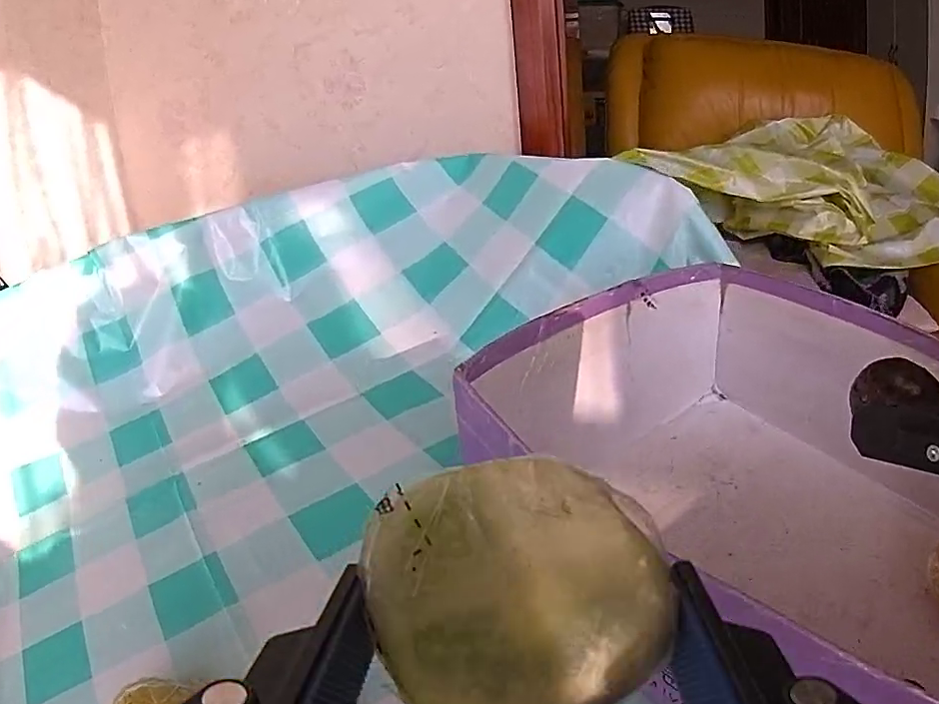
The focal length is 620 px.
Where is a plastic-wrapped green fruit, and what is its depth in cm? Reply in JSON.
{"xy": [521, 599], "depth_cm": 10.1}
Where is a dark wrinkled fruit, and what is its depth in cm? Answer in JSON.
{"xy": [887, 378], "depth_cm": 19.7}
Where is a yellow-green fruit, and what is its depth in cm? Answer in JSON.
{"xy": [144, 703], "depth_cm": 22.7}
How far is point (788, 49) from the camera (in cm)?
123.1
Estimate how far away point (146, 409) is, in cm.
51.8
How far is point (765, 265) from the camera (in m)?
1.166
